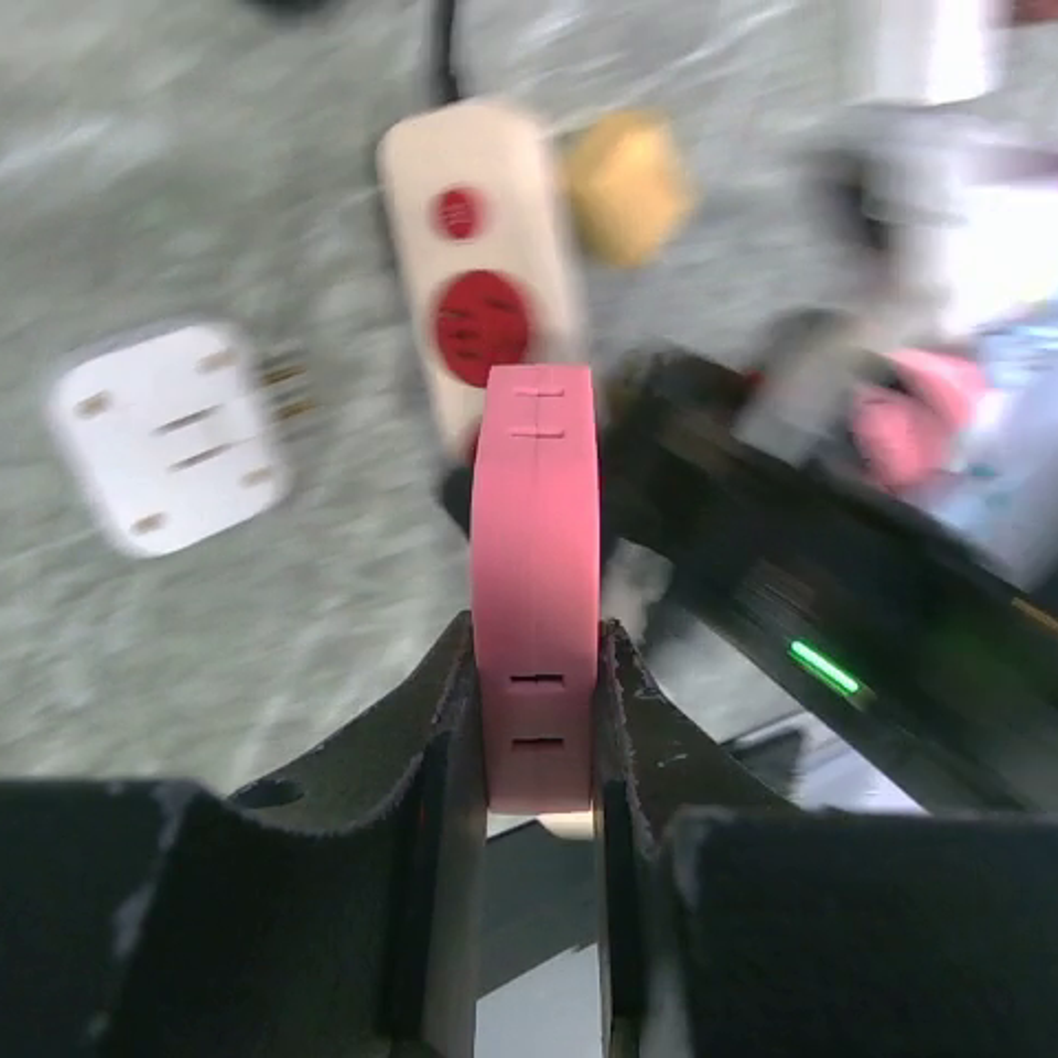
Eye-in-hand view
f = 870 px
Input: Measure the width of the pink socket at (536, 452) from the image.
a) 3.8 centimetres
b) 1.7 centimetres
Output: b)
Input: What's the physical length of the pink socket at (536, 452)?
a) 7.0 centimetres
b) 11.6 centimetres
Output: a)
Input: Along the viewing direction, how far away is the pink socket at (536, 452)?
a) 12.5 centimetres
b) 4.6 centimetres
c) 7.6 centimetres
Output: a)
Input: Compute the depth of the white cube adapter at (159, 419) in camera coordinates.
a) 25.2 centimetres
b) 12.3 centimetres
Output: a)
